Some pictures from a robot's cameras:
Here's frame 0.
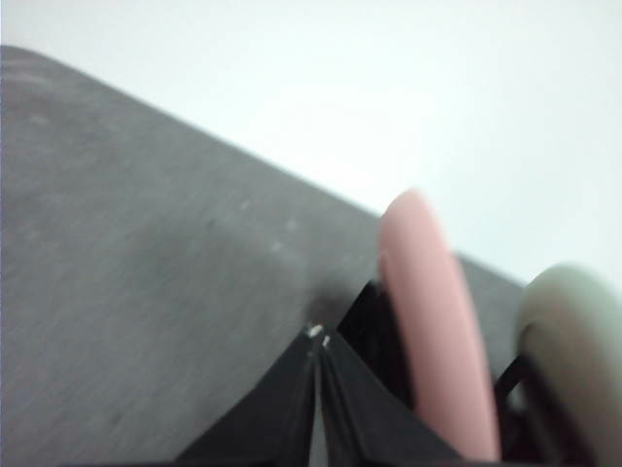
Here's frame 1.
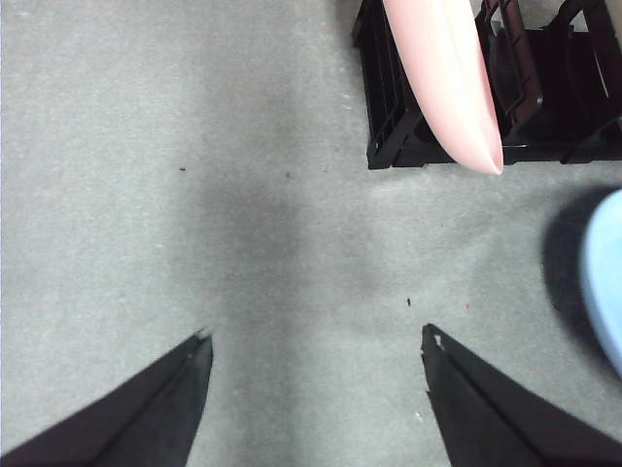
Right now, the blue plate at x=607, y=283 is 0.30 m from the gripper tips.
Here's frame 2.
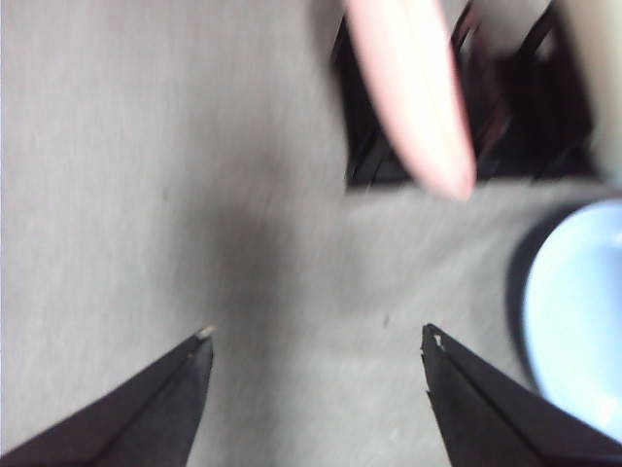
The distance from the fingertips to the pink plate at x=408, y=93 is 0.15 m.
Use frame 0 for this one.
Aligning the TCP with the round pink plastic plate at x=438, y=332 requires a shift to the right.
